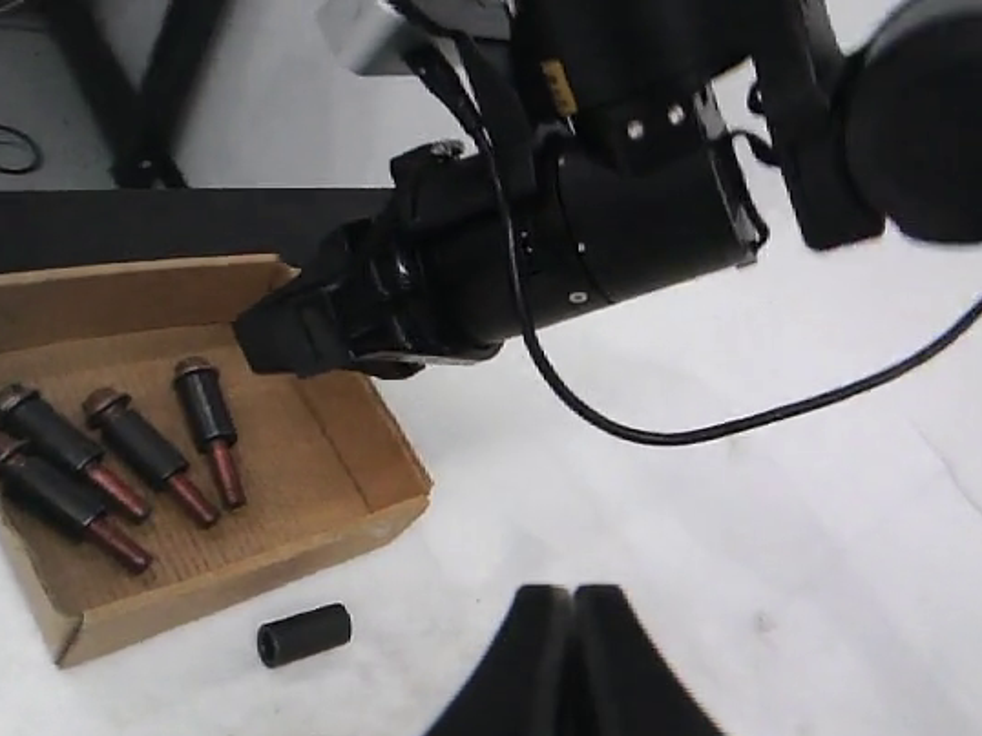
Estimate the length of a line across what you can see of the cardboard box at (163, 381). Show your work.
Actual size ≈ 15.8 cm
Edge pixels: (118, 265), (248, 596)
Apparent size = √((248 - 118)² + (596 - 265)²) = 356 px
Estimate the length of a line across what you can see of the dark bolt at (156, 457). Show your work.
Actual size ≈ 7.4 cm
Edge pixels: (92, 393), (218, 520)
Apparent size = √((218 - 92)² + (520 - 393)²) = 179 px
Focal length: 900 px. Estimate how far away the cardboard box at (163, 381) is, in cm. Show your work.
Depth = focal length · actual size / apparent size = 900 · 15.8 / 356 = 39.9 cm
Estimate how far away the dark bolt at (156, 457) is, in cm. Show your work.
Depth = focal length · actual size / apparent size = 900 · 7.4 / 179 = 37.2 cm
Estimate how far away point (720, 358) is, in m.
0.696
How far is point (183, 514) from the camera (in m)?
0.381
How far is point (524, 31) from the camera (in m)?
0.258
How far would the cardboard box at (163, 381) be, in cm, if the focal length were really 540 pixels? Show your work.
Depth = focal length · actual size / apparent size = 540 · 15.8 / 356 = 24.0 cm
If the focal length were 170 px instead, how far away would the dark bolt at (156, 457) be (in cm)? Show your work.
Depth = focal length · actual size / apparent size = 170 · 7.4 / 179 = 7.0 cm
